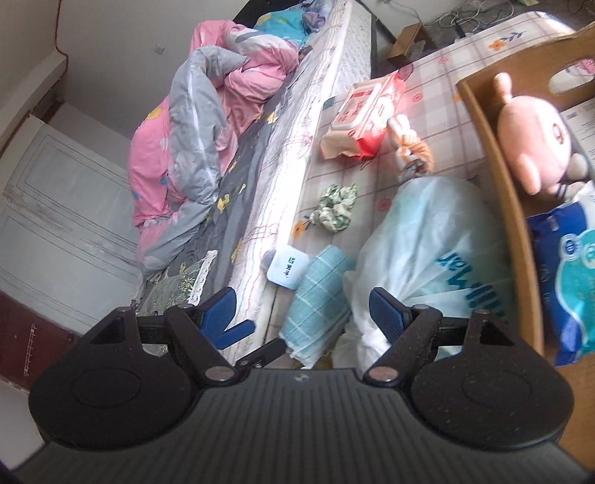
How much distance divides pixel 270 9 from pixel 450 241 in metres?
1.94

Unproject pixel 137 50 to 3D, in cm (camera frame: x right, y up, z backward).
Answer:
(-151.6, 163.3, -186.0)

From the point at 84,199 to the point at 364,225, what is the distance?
2.81 metres

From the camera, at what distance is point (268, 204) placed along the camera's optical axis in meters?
0.53

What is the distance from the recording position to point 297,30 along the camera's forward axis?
3.731 feet

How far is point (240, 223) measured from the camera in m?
0.65

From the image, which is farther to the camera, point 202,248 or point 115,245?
point 115,245

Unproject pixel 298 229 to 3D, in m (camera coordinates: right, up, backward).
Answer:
(-0.006, -0.004, -0.523)

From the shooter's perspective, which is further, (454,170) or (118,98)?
(118,98)

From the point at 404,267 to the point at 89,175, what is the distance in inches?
119.00

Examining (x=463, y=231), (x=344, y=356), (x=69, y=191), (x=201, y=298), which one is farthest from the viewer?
(x=69, y=191)

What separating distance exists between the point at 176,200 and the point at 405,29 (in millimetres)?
1457

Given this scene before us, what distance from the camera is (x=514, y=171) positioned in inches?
7.22

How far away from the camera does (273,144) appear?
746 millimetres

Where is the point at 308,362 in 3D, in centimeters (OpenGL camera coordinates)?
(0.8, -14.9, -28.3)

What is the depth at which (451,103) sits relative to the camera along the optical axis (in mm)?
363

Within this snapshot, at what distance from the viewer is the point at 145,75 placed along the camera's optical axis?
2161 millimetres

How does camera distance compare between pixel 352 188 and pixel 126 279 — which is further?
pixel 126 279

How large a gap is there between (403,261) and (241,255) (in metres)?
0.37

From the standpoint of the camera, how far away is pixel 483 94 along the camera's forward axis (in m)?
0.21

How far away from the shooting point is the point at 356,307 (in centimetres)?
23.3

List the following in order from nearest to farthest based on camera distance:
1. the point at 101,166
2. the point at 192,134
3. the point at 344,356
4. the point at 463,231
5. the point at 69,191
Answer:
the point at 463,231 → the point at 344,356 → the point at 192,134 → the point at 69,191 → the point at 101,166

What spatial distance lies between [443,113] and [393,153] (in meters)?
0.11
